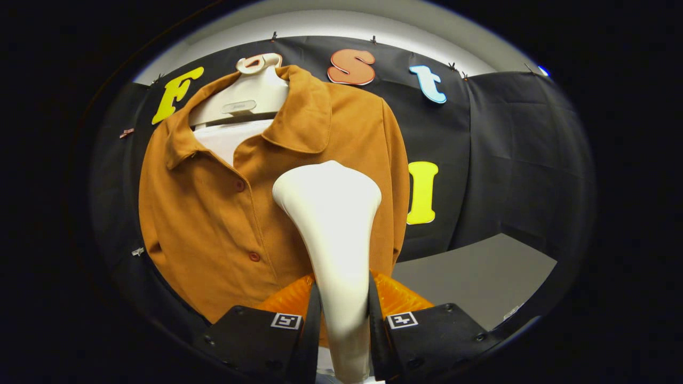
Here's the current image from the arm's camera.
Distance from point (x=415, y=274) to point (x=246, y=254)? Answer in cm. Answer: Roughly 32.7cm.
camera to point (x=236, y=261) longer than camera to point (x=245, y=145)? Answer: Yes.
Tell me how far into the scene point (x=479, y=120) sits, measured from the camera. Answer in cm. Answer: Roughly 69.6cm.
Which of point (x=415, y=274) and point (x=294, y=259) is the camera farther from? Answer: Point (x=415, y=274).
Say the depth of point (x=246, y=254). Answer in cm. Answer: Roughly 17.9cm.
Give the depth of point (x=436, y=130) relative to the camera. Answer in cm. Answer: Roughly 69.6cm.
